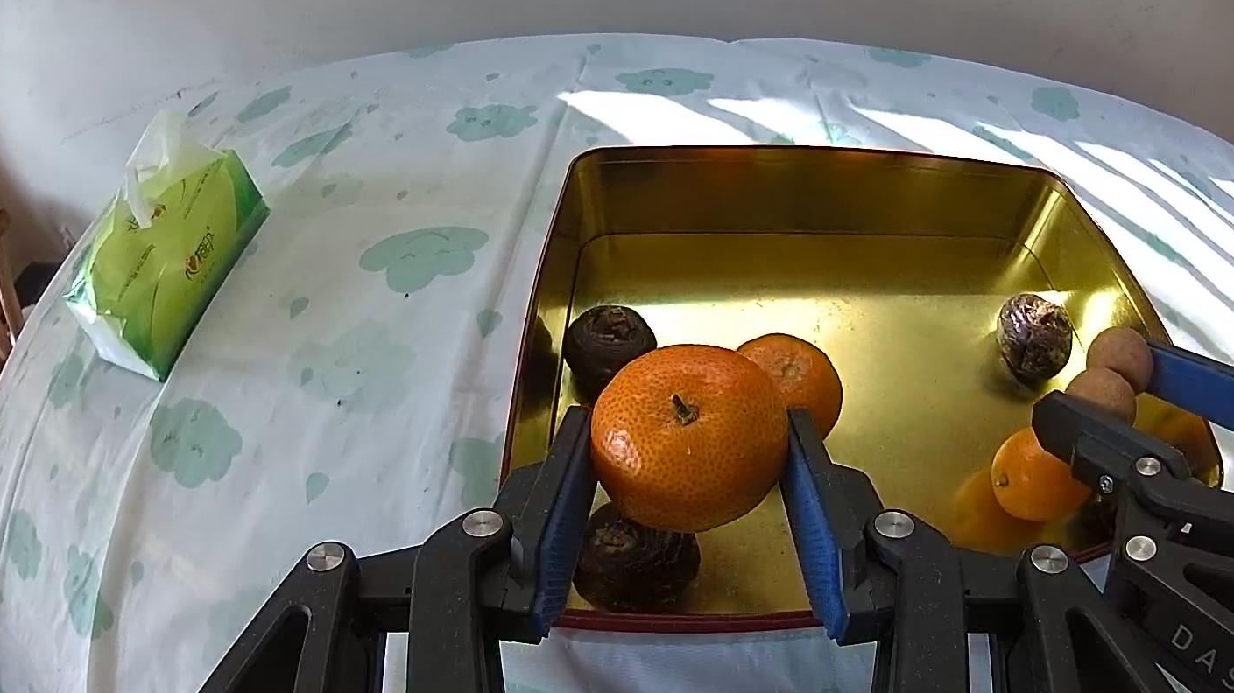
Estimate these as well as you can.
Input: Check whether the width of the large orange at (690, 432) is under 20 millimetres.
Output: No.
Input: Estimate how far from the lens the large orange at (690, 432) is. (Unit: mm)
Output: 97
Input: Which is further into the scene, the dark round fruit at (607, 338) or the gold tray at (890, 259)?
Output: gold tray
